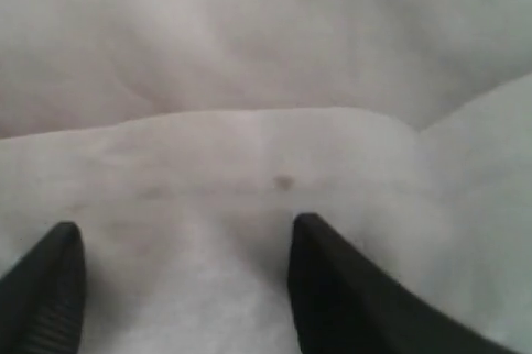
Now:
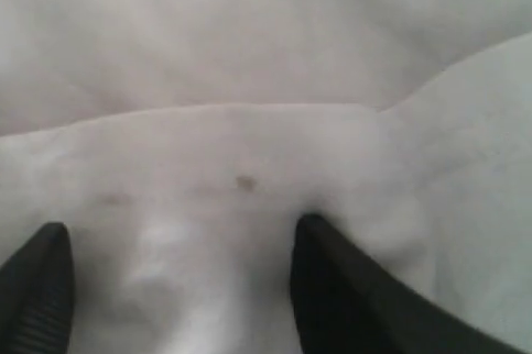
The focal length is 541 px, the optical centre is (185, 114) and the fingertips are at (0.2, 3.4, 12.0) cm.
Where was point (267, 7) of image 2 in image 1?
[317, 30]
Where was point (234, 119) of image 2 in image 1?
[273, 123]
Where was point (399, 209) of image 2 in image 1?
[430, 215]
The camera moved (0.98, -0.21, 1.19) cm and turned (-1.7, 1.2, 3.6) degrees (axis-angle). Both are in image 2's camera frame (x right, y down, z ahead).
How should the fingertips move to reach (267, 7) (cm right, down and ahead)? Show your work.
Same point in image 1: (317, 30)
Lens distortion: small
Without the rotation = (317, 30) rotated by (1.7, -1.2, -3.6) degrees = (300, 6)
Disparity in x = 300 - 267 = 33 px
Pixels from centre = 300 - 185 = 115 px
Depth = (focal length · move right - pixels from centre · move ahead) / disparity = (541 · 0.98 - 115 · 1.19) / 33 = (530.18 - 136.85) / 33 = 393.33 / 33 = 11.9 cm
Right of the camera = (x - centre x) · depth / focal length = (267 - 185) · 11.9 / 541 = 1.8 cm
Down from the camera = (y - centre y) · depth / focal length = (7 - 114) · 11.9 / 541 = -2.4 cm
Offset = (right, down, depth) - fingertips = (1.8, -2.4, 11.9) - (0.2, 3.4, 12.0) = (1.6, -5.8, -0.1) cm
Between the fingers? no
